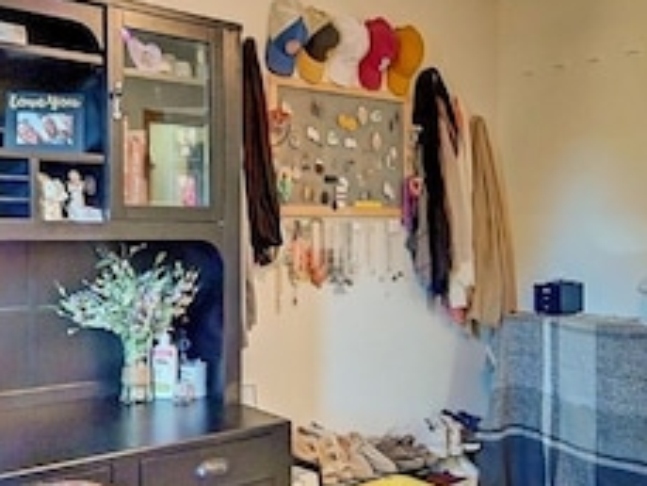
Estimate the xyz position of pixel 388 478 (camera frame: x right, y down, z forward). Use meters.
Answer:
(0.23, 0.87, 2.75)

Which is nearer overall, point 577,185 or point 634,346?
point 634,346

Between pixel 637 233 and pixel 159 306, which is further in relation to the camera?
pixel 637 233

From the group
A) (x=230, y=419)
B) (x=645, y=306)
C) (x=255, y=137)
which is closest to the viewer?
(x=230, y=419)

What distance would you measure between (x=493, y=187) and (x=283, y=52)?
1268mm

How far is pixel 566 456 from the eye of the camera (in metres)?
3.16

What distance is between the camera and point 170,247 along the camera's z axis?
7.90 feet

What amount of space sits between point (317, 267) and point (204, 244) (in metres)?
0.81

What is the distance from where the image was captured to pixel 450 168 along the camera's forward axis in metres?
3.44

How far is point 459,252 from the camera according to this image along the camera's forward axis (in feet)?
11.1

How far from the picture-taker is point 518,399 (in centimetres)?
338

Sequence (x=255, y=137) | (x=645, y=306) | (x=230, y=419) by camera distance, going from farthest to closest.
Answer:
(x=645, y=306), (x=255, y=137), (x=230, y=419)

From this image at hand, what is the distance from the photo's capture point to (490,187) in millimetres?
3646

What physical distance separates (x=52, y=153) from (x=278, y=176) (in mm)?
1066

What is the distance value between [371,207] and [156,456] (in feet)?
5.68

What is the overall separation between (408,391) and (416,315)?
0.34 metres

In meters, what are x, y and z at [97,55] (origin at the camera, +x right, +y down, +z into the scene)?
(-0.62, -0.50, 2.10)

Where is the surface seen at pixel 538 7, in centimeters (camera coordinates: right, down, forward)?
(96, -105, 371)

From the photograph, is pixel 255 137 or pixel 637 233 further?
pixel 637 233

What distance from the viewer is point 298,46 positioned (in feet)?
9.74

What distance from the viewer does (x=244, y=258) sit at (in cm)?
281

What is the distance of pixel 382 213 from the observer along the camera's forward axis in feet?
10.8

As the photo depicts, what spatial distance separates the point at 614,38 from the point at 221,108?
1.94 m
